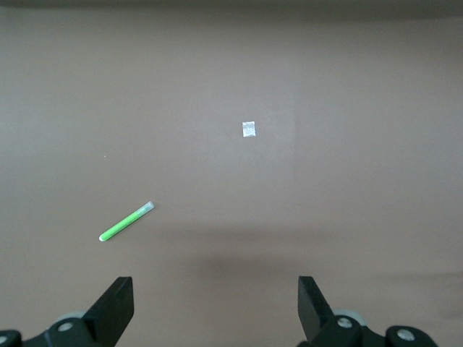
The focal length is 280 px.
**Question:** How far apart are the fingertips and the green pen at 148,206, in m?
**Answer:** around 0.427 meters

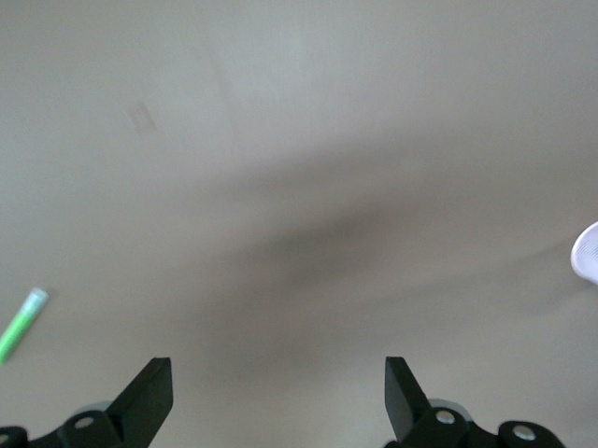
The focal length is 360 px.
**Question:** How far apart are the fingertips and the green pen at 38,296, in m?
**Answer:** around 0.412 meters

